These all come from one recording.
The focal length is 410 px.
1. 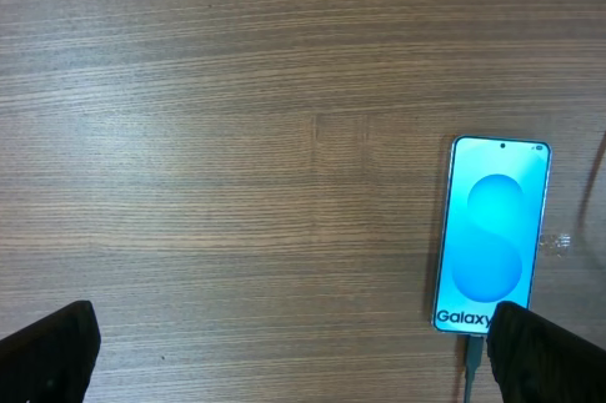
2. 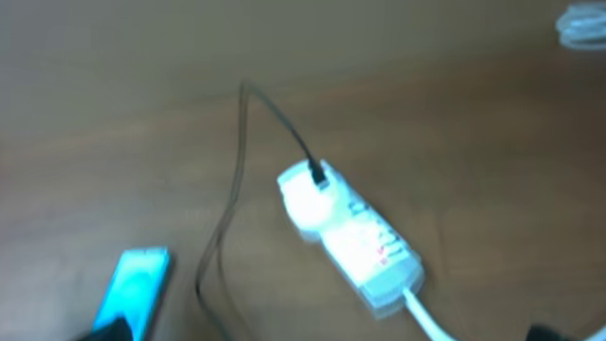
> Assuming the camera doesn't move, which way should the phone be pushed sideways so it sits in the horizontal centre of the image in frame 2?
right
